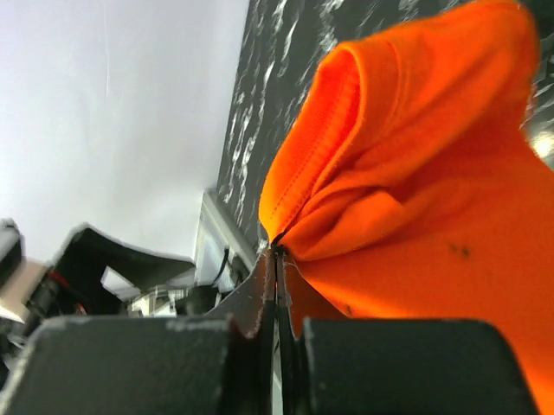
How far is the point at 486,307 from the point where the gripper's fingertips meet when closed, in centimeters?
11.4

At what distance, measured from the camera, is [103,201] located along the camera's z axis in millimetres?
722

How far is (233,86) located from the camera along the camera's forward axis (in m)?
0.644

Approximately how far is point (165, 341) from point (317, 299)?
60 millimetres

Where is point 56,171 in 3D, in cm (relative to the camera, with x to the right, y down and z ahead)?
(-42.4, -7.5, 63.6)

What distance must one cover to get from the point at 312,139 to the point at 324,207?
0.029 m

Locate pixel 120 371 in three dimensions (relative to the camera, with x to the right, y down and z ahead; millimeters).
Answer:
(-15, 15, 31)

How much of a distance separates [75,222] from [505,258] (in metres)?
0.776

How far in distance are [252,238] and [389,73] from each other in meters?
0.526

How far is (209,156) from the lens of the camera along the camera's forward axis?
30.53 inches

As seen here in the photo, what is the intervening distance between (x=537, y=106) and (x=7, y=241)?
1.367 feet

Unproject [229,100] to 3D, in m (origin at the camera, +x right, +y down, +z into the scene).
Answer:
(-0.100, -0.218, 0.666)

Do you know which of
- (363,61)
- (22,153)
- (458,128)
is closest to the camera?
(363,61)

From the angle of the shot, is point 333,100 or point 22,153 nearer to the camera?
point 333,100

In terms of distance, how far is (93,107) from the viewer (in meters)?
0.600

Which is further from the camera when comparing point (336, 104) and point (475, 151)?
point (475, 151)

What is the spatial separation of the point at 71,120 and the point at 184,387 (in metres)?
0.691

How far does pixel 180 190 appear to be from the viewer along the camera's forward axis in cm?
79.8

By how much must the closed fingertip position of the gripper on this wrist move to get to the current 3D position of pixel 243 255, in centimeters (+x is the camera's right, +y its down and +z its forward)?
(-7.2, 6.9, 53.1)

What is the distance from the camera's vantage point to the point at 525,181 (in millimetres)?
196

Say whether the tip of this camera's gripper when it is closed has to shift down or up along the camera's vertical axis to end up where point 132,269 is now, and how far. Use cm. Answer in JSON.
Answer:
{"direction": "down", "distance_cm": 4.4}

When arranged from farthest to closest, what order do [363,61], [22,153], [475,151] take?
1. [22,153]
2. [475,151]
3. [363,61]

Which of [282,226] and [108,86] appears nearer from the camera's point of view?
[282,226]

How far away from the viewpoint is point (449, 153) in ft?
0.609

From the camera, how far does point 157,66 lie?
23.99 inches

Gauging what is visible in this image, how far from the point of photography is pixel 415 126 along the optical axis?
159 millimetres

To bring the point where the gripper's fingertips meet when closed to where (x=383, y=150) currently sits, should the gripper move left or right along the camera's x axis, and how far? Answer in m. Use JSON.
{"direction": "right", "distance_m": 0.049}
